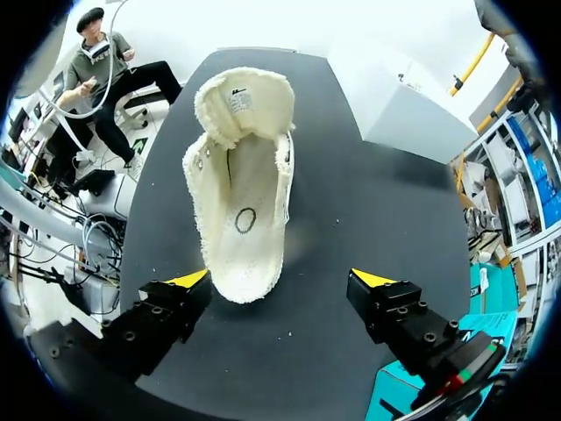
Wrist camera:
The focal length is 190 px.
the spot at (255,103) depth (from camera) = 16 cm
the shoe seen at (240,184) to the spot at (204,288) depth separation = 13 cm
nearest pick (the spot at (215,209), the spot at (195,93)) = the spot at (215,209)
